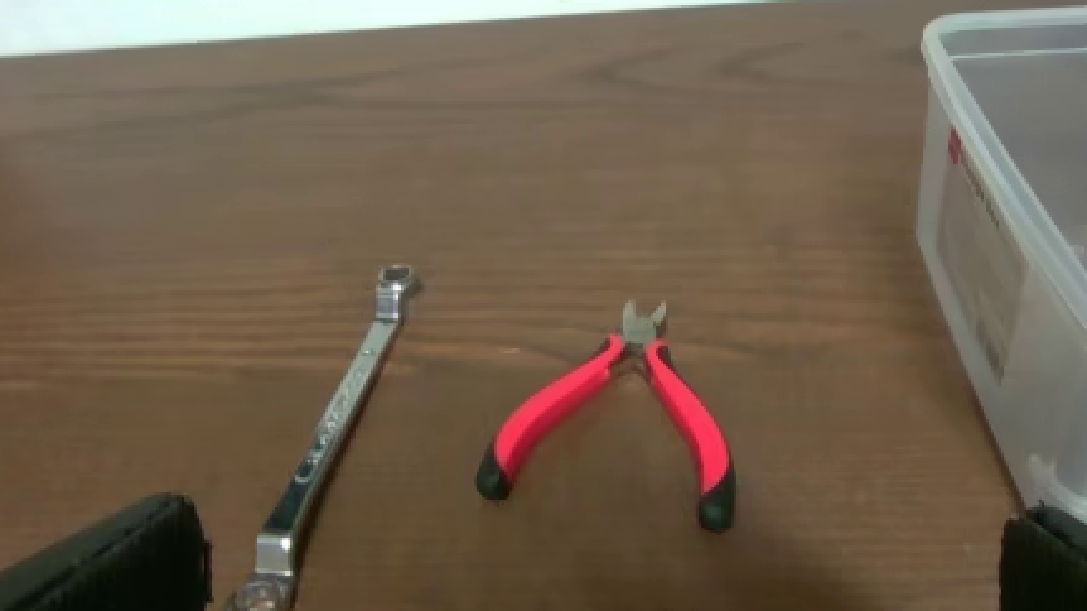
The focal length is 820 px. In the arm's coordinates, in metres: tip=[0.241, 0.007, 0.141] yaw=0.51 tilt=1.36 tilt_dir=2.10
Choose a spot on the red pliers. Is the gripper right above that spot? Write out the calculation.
Red pliers: at (553, 405)
Going straight down, the gripper lands: below the picture
Gap right in the picture: about -0.030 m
Gap up in the picture: about 0.147 m
Picture right, in the arm's axes = (cos(yaw), sin(yaw)) = (cos(0.51), sin(0.51)) = (0.873, 0.488)
Picture up, in the arm's axes = (-sin(yaw), cos(yaw)) = (-0.488, 0.873)
Move = gap right * picture right + gap up * picture up = -0.030 * (0.873, 0.488) + 0.147 * (-0.488, 0.873) = (-0.098, 0.114) m
Target = tip + move = (0.241, 0.007) + (-0.098, 0.114) = (0.143, 0.121) m
Distance to move = sqrt((-0.098)^2 + 0.114^2) = 0.150 m
Lined up (within 0.02 m)? 0.150 >= 0.02, so no
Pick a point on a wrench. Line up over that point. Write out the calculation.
Wrench: at (261, 604)
Going straight down, the gripper lands: below the picture
Gap right in the picture: about -0.119 m
Gap up in the picture: about 0.078 m
Picture right, in the arm's axes = (cos(yaw), sin(yaw)) = (cos(0.51), sin(0.51)) = (0.873, 0.488)
Picture up, in the arm's axes = (-sin(yaw), cos(yaw)) = (-0.488, 0.873)
Move = gap right * picture right + gap up * picture up = -0.119 * (0.873, 0.488) + 0.078 * (-0.488, 0.873) = (-0.142, 0.010) m
Target = tip + move = (0.241, 0.007) + (-0.142, 0.010) = (0.099, 0.017) m
Distance to move = sqrt((-0.142)^2 + 0.010^2) = 0.142 m
Lined up before the move (within 0.02 m)? 0.142 >= 0.02, so no
